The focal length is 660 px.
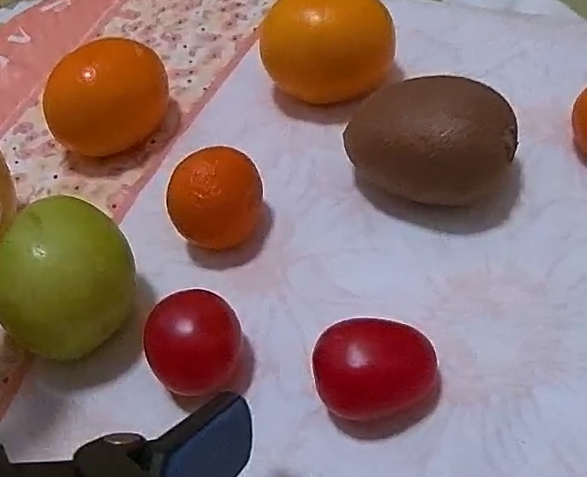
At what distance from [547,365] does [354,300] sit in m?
0.067

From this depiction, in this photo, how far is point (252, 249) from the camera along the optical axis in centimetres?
24.3

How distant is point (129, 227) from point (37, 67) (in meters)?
0.163

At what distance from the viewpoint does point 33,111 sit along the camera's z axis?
336mm

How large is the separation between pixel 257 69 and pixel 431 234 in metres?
0.138

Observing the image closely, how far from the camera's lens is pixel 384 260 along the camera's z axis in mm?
229

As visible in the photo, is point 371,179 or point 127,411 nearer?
point 127,411

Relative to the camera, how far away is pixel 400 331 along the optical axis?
0.184 m

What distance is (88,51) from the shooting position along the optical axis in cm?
27.8

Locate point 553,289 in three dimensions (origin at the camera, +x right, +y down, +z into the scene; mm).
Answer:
(86, 17, 208)

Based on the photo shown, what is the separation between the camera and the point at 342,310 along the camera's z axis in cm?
21.8

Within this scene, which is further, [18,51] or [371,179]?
[18,51]

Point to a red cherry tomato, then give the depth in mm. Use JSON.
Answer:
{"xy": [374, 368], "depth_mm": 178}

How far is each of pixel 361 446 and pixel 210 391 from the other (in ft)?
0.160

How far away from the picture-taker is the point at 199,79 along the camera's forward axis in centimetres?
32.4

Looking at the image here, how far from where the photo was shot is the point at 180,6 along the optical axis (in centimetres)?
38.0

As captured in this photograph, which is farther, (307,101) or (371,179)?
(307,101)

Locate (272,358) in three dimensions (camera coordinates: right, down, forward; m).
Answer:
(-0.007, 0.038, 0.211)
